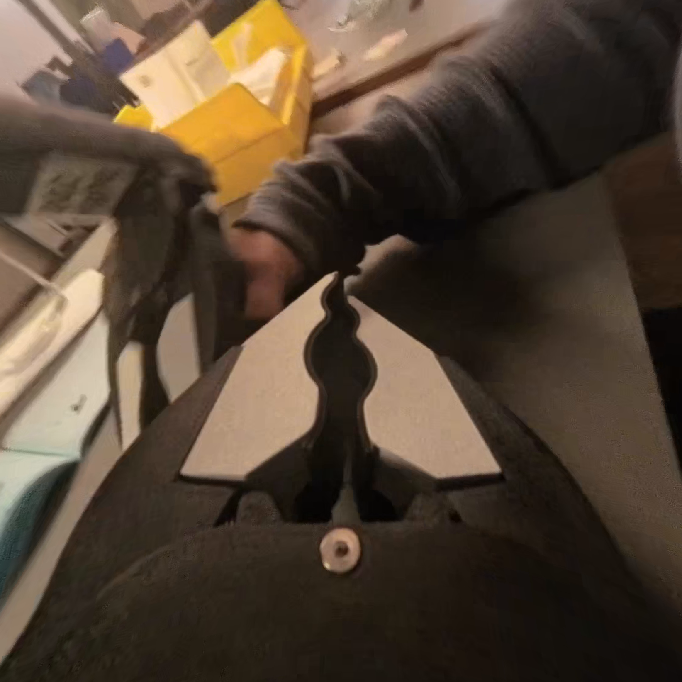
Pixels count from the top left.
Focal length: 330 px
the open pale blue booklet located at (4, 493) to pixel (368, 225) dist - 305 mm.
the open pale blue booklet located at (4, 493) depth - 241 mm.
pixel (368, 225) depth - 182 mm.
